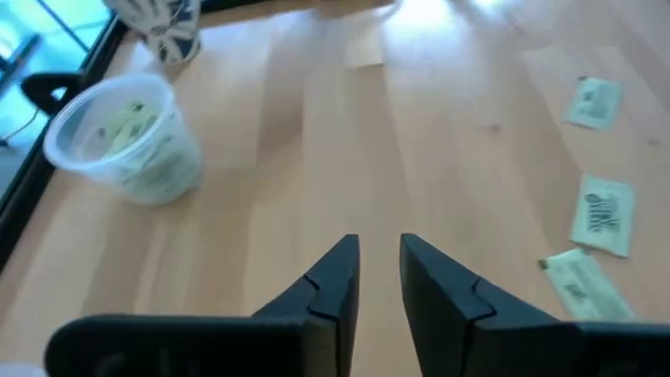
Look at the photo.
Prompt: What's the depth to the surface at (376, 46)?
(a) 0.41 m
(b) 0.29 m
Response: (a) 0.41 m

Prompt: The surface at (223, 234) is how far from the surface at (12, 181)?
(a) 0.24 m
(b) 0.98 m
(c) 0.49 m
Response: (a) 0.24 m

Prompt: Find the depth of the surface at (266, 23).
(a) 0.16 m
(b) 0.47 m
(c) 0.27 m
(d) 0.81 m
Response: (b) 0.47 m

